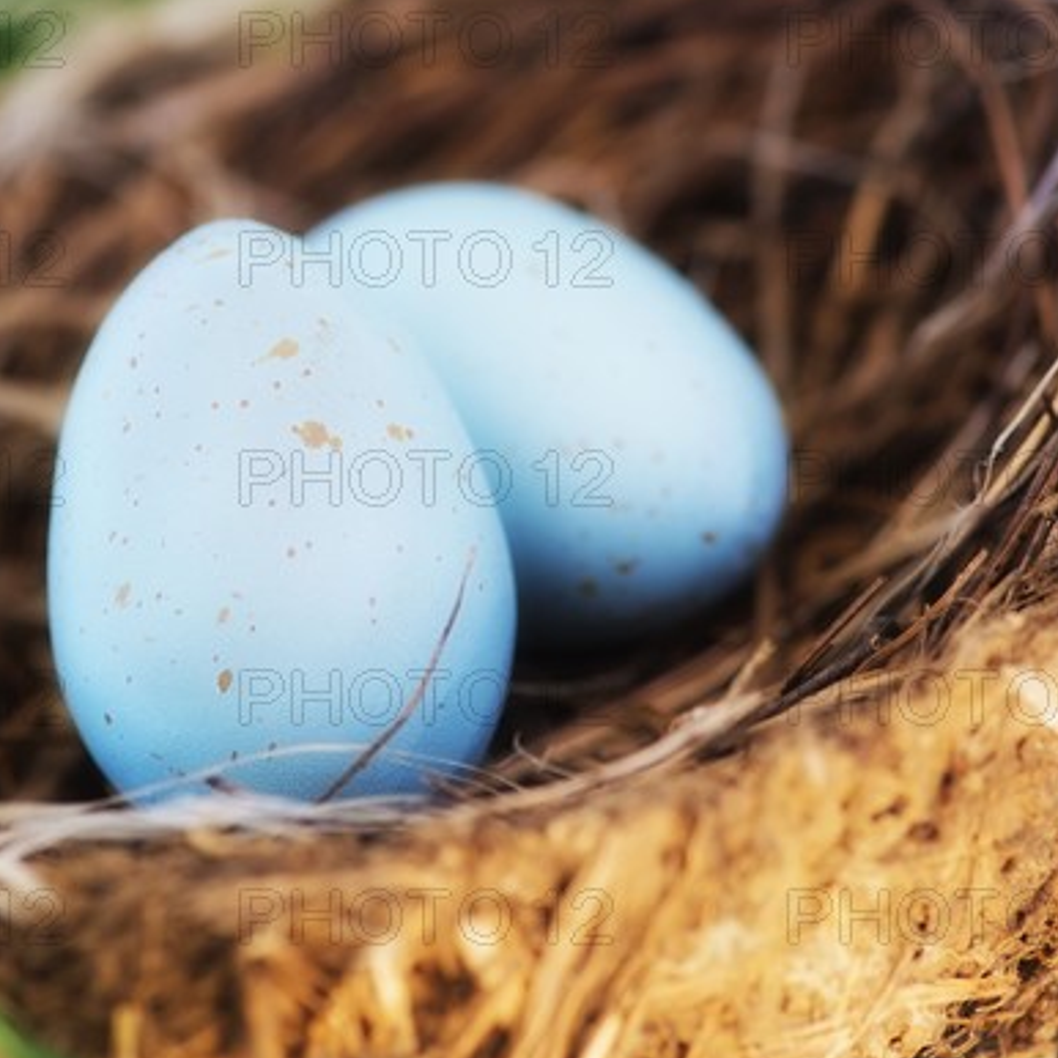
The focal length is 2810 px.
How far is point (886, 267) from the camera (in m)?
0.161
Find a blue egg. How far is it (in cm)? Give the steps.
Pixel: (269, 541)
Edge pixels: (193, 234), (335, 793)
Apparent size = √((335 − 193)² + (793 − 234)²) = 577 px
Actual size ≈ 2.7 cm
Distance = focal length × actual size ÷ apparent size = 2810 × 2.7 ÷ 577 = 13.1 cm
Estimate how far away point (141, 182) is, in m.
0.169
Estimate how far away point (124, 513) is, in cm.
13.2
